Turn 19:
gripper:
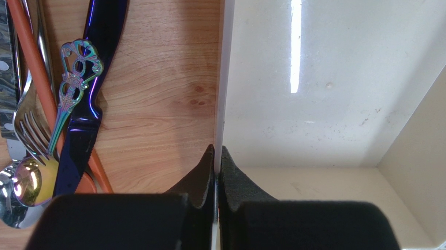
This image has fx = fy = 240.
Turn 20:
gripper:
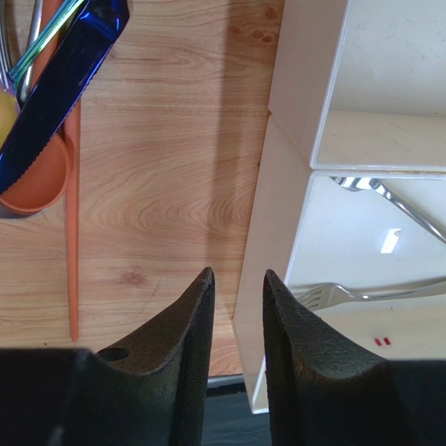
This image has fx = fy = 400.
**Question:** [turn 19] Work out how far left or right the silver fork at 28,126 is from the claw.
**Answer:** Left by 13.0 centimetres

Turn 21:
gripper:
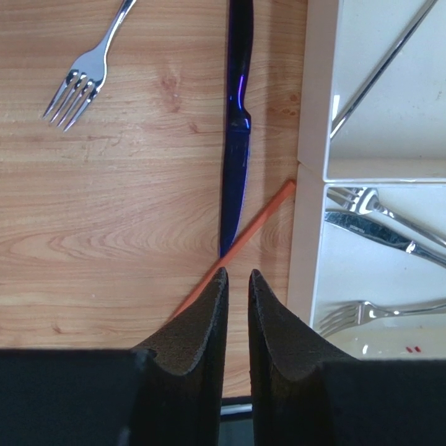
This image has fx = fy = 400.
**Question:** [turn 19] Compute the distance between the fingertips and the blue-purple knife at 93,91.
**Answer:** About 8.3 centimetres

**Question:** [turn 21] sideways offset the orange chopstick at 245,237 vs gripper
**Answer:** Right by 0.4 centimetres

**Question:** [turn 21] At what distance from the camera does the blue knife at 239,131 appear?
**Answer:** About 30.4 centimetres

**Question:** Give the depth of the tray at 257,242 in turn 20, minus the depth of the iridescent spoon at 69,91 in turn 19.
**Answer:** 11.2 centimetres

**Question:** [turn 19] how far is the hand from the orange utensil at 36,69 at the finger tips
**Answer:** About 11.1 centimetres

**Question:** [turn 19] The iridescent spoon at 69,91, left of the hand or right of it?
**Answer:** Left

